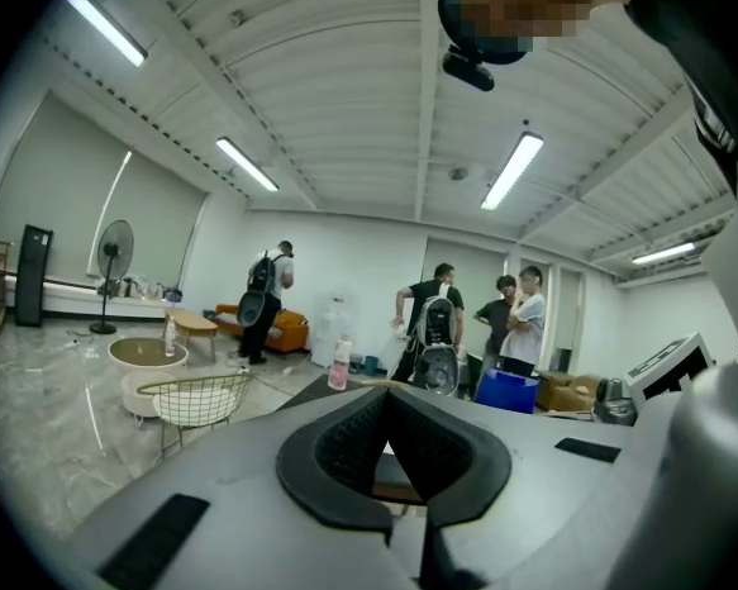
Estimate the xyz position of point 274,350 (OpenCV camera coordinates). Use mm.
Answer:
(-1542, 891, 2885)

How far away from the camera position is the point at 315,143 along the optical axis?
75.52 inches

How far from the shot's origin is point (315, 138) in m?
1.830

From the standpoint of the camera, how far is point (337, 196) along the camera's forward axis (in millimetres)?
3114

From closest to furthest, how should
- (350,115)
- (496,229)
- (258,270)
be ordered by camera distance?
(350,115) < (258,270) < (496,229)

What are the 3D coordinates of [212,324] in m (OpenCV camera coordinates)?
(-1.933, 0.367, 1.990)

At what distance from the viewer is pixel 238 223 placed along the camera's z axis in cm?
367.3

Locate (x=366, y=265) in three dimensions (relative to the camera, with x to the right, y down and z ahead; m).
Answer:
(-0.045, -0.513, 3.257)

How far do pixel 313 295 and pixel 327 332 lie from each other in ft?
2.871

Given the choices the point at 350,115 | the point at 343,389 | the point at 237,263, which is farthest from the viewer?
the point at 237,263

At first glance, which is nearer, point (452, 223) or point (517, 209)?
point (517, 209)

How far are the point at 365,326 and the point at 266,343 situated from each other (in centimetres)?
159.2

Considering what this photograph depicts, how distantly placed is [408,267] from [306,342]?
86.45 inches

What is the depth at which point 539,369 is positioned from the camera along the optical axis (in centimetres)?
257.7

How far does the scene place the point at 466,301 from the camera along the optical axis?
2991 millimetres

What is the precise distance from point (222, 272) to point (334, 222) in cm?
267.4

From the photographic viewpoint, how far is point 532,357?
4.224 feet

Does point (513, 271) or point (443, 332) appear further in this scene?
point (513, 271)

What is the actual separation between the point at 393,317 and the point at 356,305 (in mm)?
642

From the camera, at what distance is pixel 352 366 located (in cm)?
285.0

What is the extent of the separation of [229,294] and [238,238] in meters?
1.255

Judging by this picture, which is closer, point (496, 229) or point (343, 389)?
point (343, 389)

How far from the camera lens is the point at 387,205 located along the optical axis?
310.5 cm
